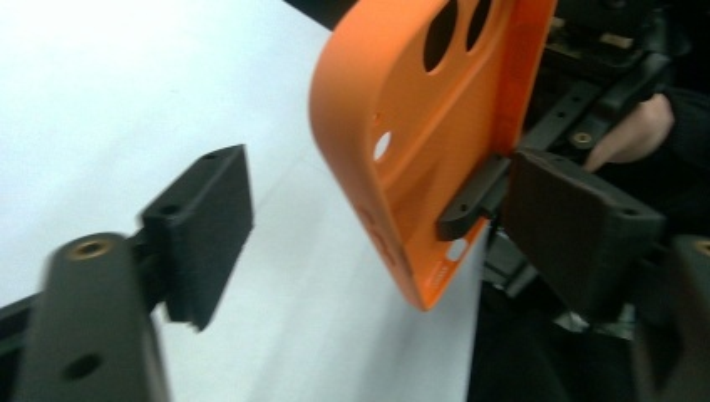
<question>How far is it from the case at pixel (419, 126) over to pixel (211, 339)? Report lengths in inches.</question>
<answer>7.2 in.</answer>
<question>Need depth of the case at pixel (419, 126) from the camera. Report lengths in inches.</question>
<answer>4.3 in.</answer>
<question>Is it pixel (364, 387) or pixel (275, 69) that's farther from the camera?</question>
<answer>Pixel (275, 69).</answer>
